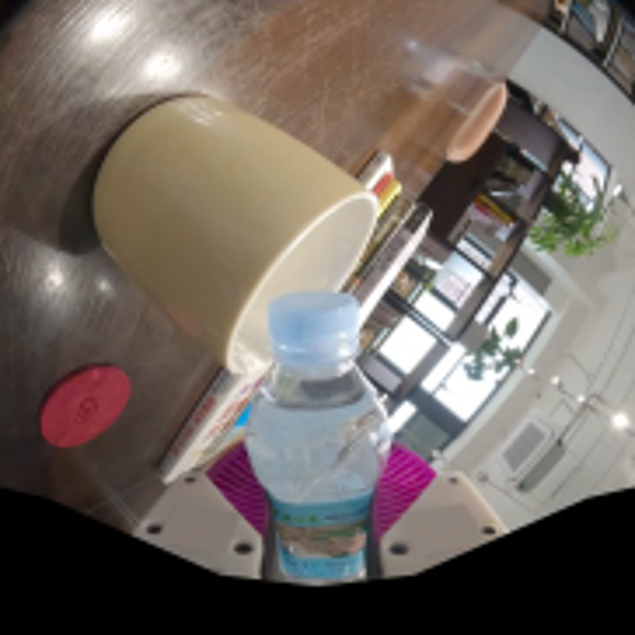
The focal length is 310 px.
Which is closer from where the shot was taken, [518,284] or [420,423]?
[518,284]

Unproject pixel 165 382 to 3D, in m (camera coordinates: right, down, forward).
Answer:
(-0.140, 0.060, 0.252)

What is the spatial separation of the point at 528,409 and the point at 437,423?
1.969 meters

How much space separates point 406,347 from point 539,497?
3933 mm

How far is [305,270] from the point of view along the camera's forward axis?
141 millimetres

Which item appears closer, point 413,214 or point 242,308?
point 242,308

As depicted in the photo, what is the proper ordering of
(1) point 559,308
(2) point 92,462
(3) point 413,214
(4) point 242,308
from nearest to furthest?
(4) point 242,308, (2) point 92,462, (3) point 413,214, (1) point 559,308

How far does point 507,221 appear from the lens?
1.284m

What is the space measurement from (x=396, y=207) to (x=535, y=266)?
20.505ft

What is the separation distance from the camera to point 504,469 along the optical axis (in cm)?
279.2

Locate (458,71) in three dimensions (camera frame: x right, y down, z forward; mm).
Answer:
(205, -353, 289)

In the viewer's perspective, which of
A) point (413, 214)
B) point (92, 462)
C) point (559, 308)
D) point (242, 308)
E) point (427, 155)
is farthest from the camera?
point (559, 308)

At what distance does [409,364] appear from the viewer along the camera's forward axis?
582.2cm

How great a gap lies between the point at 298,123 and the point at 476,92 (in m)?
0.558

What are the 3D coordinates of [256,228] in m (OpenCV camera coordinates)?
(-0.015, -0.021, 0.070)

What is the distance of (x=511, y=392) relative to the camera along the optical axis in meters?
4.853

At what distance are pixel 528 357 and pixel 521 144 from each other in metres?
4.817

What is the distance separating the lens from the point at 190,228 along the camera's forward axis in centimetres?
7.3

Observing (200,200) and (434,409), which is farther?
(434,409)

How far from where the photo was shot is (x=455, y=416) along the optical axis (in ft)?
18.451

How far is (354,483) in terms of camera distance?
0.299 ft

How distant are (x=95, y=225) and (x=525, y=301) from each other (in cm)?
658.1

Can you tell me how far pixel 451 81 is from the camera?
0.299 metres
